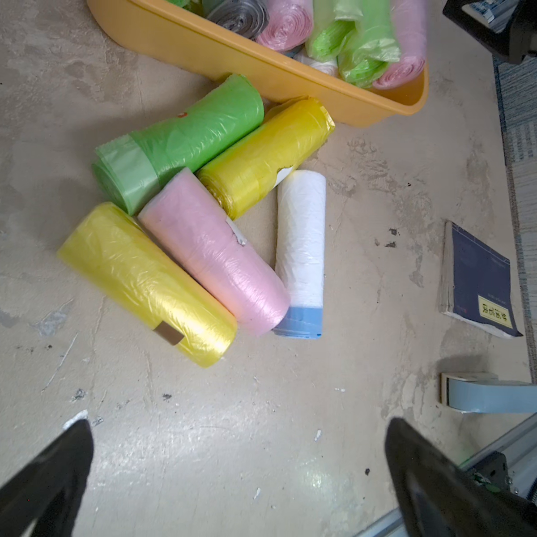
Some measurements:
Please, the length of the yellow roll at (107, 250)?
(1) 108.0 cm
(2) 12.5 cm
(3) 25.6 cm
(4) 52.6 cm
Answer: (2) 12.5 cm
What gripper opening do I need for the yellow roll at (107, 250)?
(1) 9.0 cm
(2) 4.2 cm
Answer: (2) 4.2 cm
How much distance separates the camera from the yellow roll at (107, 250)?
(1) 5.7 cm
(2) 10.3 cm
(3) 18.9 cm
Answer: (3) 18.9 cm
